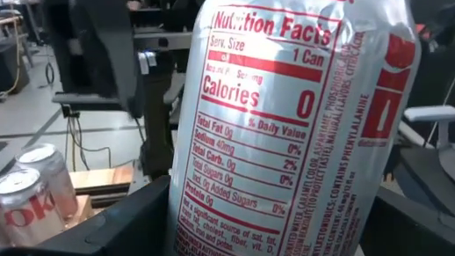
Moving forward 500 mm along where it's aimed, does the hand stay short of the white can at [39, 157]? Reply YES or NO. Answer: NO
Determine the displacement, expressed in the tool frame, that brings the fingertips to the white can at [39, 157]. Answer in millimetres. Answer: 306 mm left, 117 mm down and 294 mm forward
